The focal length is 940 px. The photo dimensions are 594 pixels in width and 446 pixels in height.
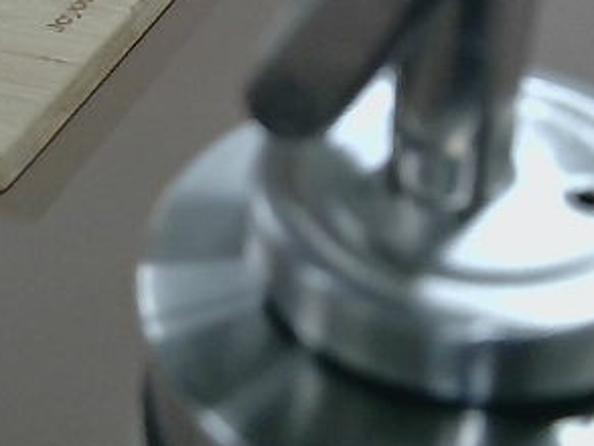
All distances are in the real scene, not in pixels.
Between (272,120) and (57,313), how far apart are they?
0.651 ft

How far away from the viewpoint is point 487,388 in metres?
0.130

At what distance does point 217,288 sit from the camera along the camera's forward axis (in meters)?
0.148

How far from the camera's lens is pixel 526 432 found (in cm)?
13.4

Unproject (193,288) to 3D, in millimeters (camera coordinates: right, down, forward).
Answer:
(-16, 11, 149)

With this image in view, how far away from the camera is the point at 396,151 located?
131 millimetres

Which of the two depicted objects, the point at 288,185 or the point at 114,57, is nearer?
the point at 288,185

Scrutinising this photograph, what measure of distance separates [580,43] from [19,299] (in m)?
0.266

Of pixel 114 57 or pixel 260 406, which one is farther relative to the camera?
pixel 114 57

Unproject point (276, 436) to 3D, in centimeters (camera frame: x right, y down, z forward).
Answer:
(-0.3, 3.0, 13.3)

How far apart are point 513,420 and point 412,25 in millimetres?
61

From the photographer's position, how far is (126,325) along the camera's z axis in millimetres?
289

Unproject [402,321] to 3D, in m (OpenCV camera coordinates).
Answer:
(0.014, 0.013, 0.128)

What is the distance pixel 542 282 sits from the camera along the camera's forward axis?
13.1cm

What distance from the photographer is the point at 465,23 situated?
0.363 feet

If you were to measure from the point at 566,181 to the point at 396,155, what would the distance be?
3.0 centimetres

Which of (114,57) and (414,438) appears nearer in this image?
(414,438)

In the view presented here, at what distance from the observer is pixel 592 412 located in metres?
0.137

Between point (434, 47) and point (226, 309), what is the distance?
0.054 meters

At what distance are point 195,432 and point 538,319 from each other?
5.2 centimetres

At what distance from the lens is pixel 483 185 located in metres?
0.130
